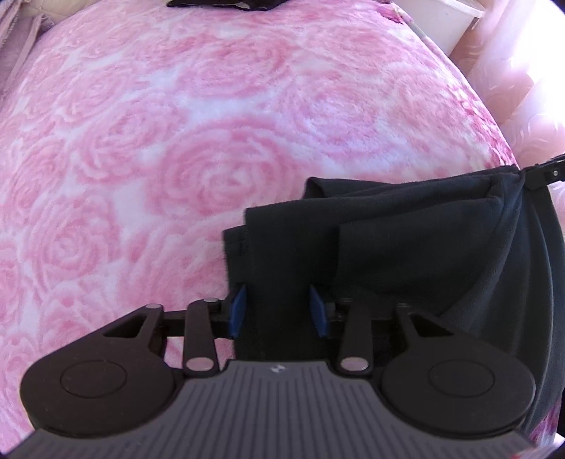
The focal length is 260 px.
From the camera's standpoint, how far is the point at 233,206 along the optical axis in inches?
7.57

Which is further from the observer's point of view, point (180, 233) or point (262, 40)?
point (262, 40)

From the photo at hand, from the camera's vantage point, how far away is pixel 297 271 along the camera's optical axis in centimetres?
14.6

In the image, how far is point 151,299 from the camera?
0.169 meters

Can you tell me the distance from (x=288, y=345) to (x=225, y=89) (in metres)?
0.229

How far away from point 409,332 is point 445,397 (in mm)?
28

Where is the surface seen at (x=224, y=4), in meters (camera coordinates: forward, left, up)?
(0.285, 0.085, 0.337)

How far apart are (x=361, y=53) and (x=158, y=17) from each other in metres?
0.335

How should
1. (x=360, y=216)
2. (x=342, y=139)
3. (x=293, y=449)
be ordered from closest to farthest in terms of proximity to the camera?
(x=293, y=449) → (x=360, y=216) → (x=342, y=139)

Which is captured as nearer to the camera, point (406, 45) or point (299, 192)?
point (299, 192)

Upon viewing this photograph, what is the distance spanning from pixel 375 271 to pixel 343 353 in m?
0.089

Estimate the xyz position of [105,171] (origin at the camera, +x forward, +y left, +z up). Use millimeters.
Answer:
(199, 160, 51)

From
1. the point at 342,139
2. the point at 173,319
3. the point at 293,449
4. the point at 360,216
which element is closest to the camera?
the point at 293,449

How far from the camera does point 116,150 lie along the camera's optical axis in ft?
0.676

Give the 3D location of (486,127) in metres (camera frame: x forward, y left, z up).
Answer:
(0.227, -0.247, 0.121)

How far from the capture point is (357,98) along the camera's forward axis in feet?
0.747

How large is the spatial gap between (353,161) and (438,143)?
99 millimetres

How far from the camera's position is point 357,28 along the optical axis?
0.900ft

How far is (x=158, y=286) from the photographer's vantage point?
0.172 metres

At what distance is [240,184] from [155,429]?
177mm

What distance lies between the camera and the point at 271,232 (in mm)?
149

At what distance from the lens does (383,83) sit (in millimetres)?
236
